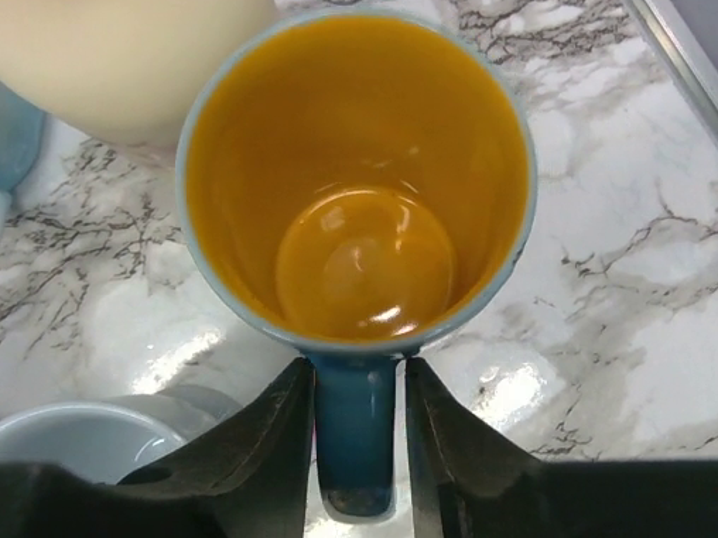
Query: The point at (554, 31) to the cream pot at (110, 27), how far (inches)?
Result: approx 7.8 in
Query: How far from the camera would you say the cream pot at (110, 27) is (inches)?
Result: Looks like 5.0 in.
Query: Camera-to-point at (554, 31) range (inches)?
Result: Around 10.0 in.
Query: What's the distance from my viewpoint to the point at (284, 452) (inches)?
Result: 3.8 in from the camera.
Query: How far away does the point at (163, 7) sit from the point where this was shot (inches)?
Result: About 5.1 in.
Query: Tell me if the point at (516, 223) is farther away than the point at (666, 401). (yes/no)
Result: No.
